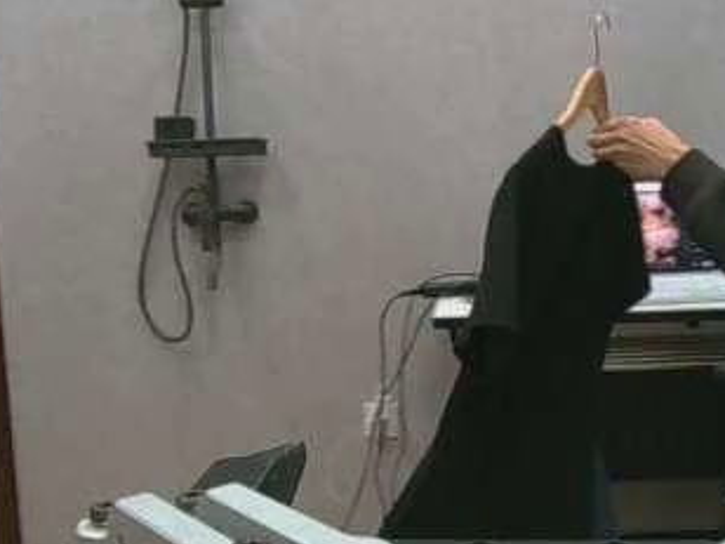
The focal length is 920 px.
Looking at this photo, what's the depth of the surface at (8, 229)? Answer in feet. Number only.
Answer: 8.1
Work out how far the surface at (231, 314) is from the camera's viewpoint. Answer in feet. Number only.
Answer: 8.0
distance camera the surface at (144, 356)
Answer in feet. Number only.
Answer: 8.1
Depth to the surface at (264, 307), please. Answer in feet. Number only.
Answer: 8.0
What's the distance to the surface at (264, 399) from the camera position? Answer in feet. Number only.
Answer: 8.1
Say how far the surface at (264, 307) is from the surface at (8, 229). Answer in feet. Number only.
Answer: 2.2
